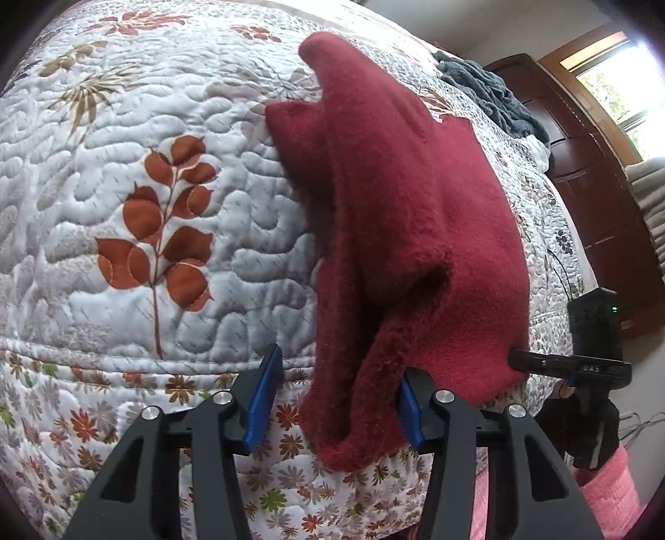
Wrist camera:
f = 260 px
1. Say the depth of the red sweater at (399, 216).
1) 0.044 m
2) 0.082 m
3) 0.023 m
2
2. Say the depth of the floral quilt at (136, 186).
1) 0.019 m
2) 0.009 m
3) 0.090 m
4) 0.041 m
3
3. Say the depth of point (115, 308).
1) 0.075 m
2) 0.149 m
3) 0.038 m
1
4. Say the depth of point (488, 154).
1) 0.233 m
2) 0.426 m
2
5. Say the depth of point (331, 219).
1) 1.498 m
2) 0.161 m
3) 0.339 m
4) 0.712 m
2
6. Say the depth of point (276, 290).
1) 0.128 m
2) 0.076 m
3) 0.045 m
1
